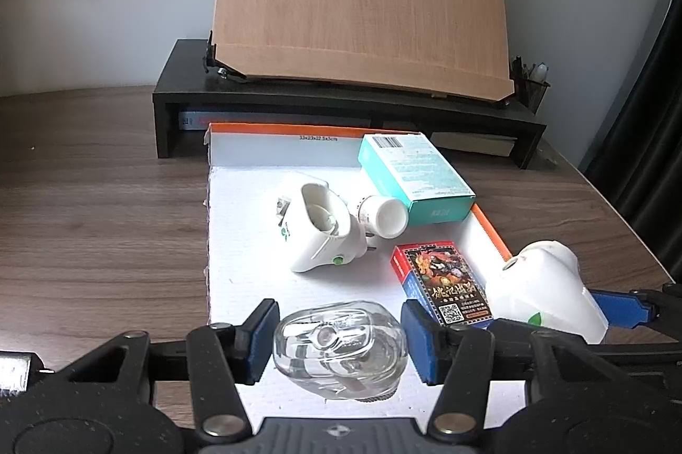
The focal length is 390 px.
### Distance between the teal carton near 416,176 and the white cap near 382,218 please
(in millimeters) Use a full sentence.
As the crow flies, the teal carton near 416,176 to the white cap near 382,218 is 57 mm.

### Confirm or deny: the white cap near 382,218 is wider than 86 mm. True or false?
false

### what is distance of the card pack near 442,286 to the camera
(in millimeters) Tell me briefly.
The card pack near 442,286 sits 292 mm from the camera.

### So how far away from us is the white cap near 382,218 in this picture? (in millimeters) Use a full sentence.
The photo places the white cap near 382,218 at a depth of 304 mm.

